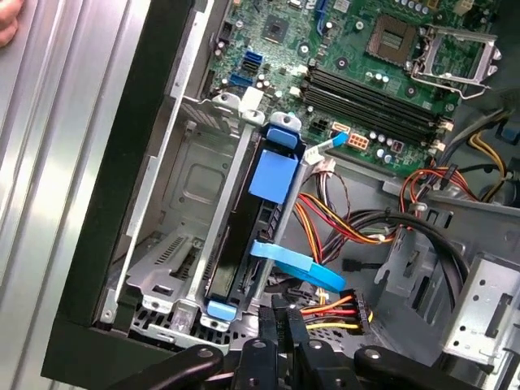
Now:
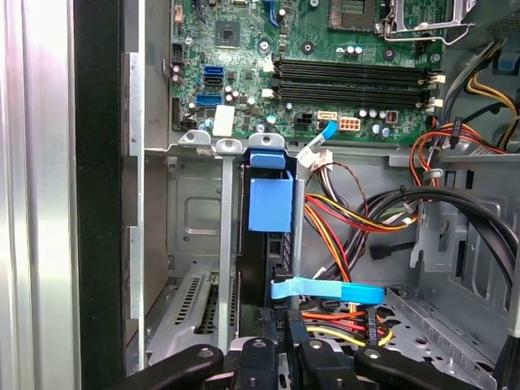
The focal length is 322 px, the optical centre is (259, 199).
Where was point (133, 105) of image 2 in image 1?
[186, 55]
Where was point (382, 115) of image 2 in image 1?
[389, 143]
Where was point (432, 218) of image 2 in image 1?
[405, 246]
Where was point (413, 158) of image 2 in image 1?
[404, 189]
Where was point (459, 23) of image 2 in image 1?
[478, 83]
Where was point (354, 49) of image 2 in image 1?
[382, 78]
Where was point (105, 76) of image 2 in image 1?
[171, 23]
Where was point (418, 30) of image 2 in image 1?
[442, 78]
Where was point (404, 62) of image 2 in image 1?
[421, 103]
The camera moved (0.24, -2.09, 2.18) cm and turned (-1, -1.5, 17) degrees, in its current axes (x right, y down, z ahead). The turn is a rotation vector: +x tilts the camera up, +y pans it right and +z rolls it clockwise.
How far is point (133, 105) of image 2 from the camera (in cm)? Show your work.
Match in image 1: (186, 55)
Lens distortion: small
Without the rotation = (186, 55) rotated by (1, 1.5, -17) degrees = (155, 76)
Parallax in y = 76 - 105 = -29 px
Pixels from centre = 76 - 199 = -123 px
Depth = (focal length · move down - pixels from centre · move ahead) / parallax = (322 · (-2.09) - (-123) · 2.18) / (-29) = (-672.98 - (-268.14)) / (-29) = -404.84 / (-29) = 14.0 cm
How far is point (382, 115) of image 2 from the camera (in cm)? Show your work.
Match in image 1: (389, 143)
Lens distortion: small
Without the rotation = (389, 143) rotated by (1, 1.5, -17) degrees = (376, 99)
Parallax in y = 99 - 115 = -16 px
Pixels from centre = 99 - 199 = -100 px
Depth = (focal length · move down - pixels from centre · move ahead) / parallax = (322 · (-2.09) - (-100) · 2.18) / (-16) = (-672.98 - (-218)) / (-16) = -454.98 / (-16) = 28.4 cm
